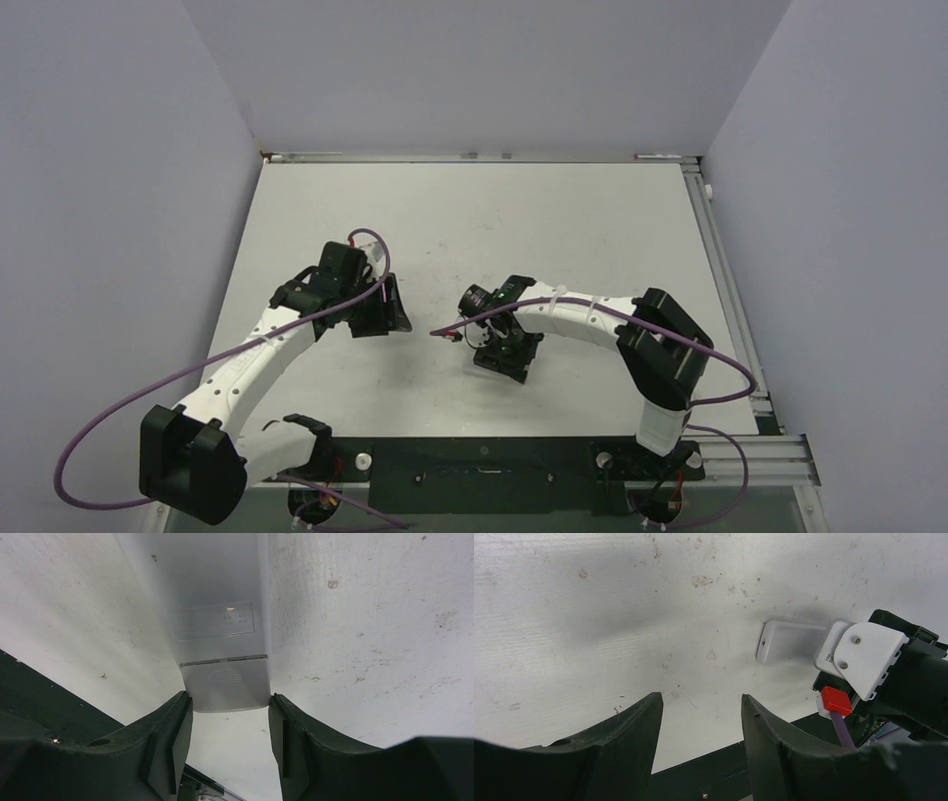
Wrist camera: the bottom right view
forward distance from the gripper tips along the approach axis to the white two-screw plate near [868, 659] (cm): 3.4
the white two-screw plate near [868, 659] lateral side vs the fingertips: right
